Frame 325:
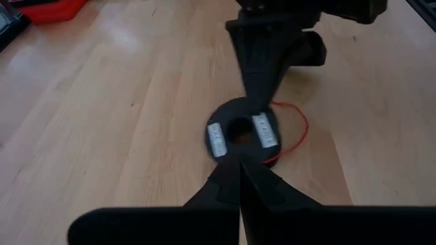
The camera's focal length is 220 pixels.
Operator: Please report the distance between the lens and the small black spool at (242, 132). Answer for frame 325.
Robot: 0.208 meters
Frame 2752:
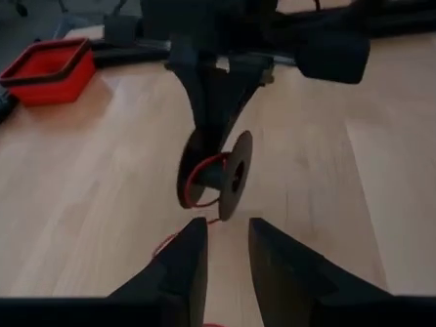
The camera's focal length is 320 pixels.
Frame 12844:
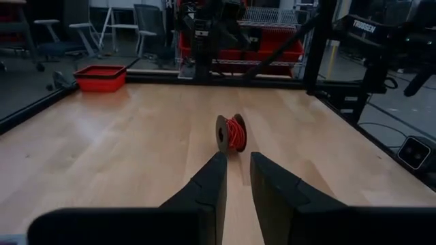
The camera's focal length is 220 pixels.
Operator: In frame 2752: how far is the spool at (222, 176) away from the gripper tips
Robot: 0.116 meters
